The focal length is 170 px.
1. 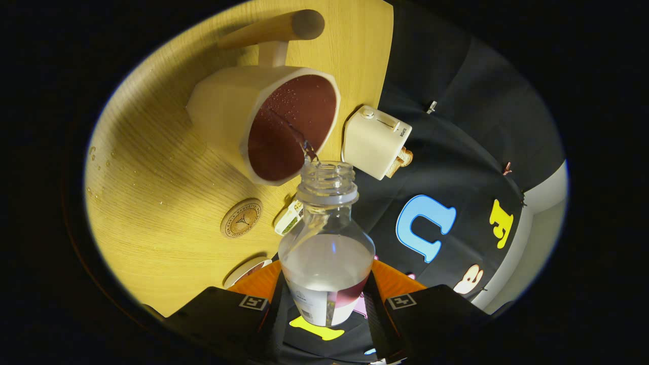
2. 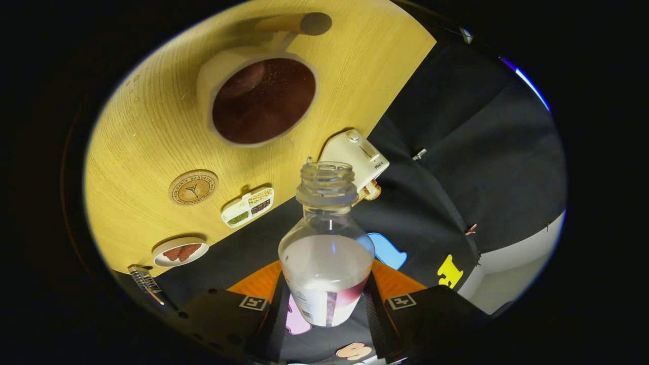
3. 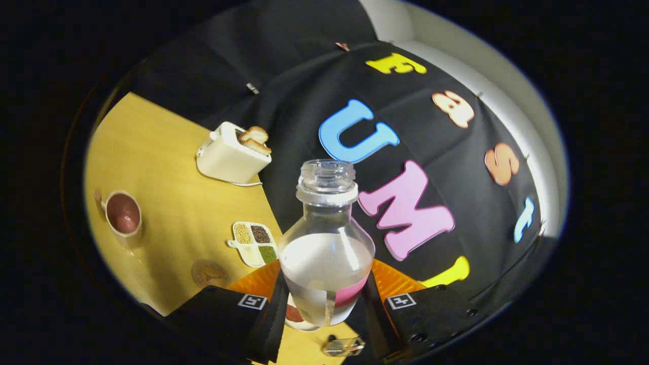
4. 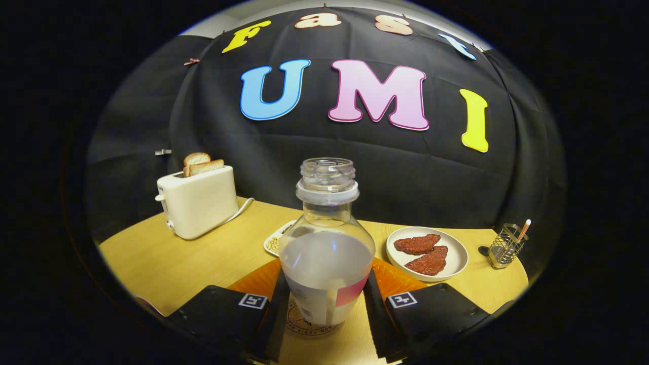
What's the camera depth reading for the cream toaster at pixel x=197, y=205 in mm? The camera is separated from the cream toaster at pixel x=197, y=205 by 299 millimeters.
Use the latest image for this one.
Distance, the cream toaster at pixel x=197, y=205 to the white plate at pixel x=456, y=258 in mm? The distance from the cream toaster at pixel x=197, y=205 to the white plate at pixel x=456, y=258 is 600 millimeters.
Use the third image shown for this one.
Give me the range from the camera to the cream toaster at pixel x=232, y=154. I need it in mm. The camera sees the cream toaster at pixel x=232, y=154 at a depth of 405 millimeters.
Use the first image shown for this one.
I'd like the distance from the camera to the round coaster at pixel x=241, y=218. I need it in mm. Looking through the camera, the round coaster at pixel x=241, y=218 is about 241 millimeters away.
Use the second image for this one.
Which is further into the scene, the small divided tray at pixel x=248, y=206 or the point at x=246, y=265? Between the small divided tray at pixel x=248, y=206 and the point at x=246, y=265, the greater distance from the camera belongs to the point at x=246, y=265.
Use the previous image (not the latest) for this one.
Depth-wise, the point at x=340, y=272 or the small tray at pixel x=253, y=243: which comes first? Between the point at x=340, y=272 and the small tray at pixel x=253, y=243, the one more in the foreground is the point at x=340, y=272.
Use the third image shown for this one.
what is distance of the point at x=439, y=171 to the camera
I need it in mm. In camera coordinates, the point at x=439, y=171 has a depth of 575 millimeters.
